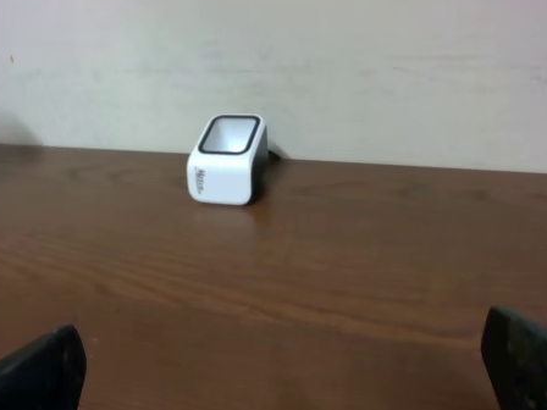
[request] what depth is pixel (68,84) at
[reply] 690 mm, roughly.
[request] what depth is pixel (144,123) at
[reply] 687 mm, roughly.
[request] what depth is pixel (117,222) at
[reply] 491 mm, roughly.
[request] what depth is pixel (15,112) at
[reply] 755 mm, roughly.
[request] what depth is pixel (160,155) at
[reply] 690 mm, roughly.
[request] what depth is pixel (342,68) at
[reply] 551 mm, roughly.
